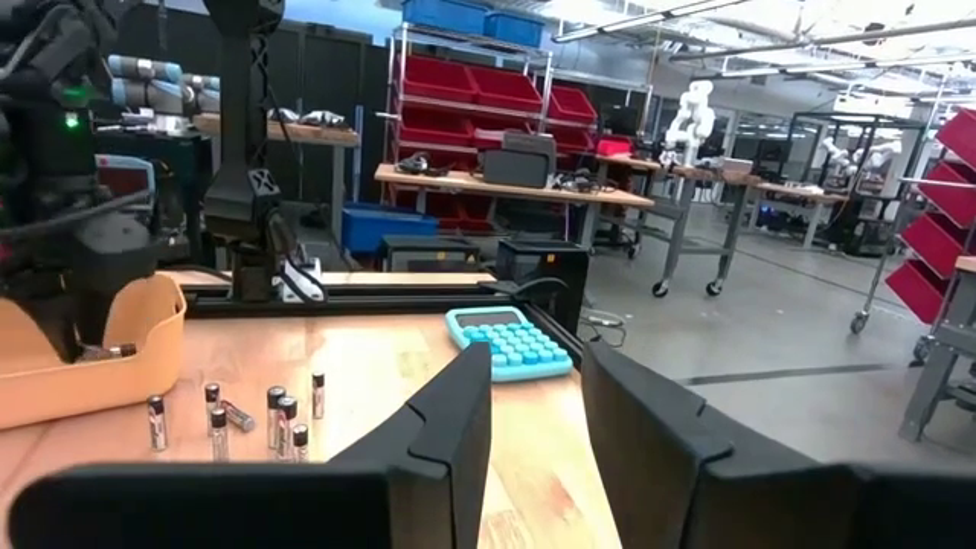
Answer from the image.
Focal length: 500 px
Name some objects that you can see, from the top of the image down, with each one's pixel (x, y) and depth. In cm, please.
- blue storage bin: [508, 28]; 353.8 cm
- red storage bin: [424, 77]; 348.6 cm
- red storage bin: [499, 89]; 363.0 cm
- red storage bin: [569, 104]; 391.0 cm
- red storage bin: [418, 125]; 348.7 cm
- blue storage bin: [363, 227]; 267.0 cm
- red storage bin: [920, 288]; 307.4 cm
- blue calculator: [520, 351]; 54.9 cm
- AA battery: [212, 389]; 38.3 cm
- AA battery: [275, 394]; 37.6 cm
- AA battery: [156, 406]; 36.1 cm
- AA battery: [287, 406]; 36.7 cm
- AA battery: [238, 418]; 40.7 cm
- AA battery: [218, 418]; 35.7 cm
- AA battery: [299, 432]; 34.8 cm
- wooden workbench: [543, 488]; 38.3 cm

